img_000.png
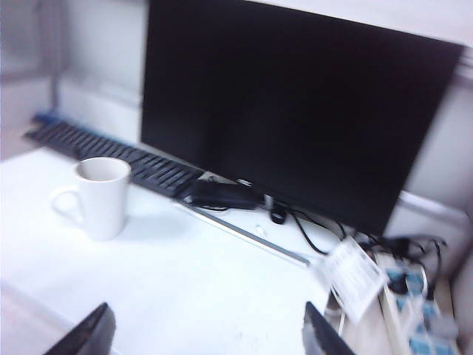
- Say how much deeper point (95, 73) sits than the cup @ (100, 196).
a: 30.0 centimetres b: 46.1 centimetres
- b
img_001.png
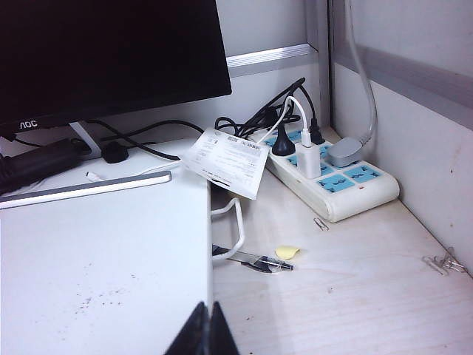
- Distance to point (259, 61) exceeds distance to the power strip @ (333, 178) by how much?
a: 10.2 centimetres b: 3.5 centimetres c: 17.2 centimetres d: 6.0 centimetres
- c
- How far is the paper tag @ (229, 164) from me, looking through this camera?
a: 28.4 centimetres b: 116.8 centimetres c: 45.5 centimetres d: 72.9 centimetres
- c
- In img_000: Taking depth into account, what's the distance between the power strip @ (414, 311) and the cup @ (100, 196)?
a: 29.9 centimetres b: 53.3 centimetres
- b
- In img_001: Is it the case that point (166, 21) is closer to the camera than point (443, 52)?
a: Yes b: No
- b
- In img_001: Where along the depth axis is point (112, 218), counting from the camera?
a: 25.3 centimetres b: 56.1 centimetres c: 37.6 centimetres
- c
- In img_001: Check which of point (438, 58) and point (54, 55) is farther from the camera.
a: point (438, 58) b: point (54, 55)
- b
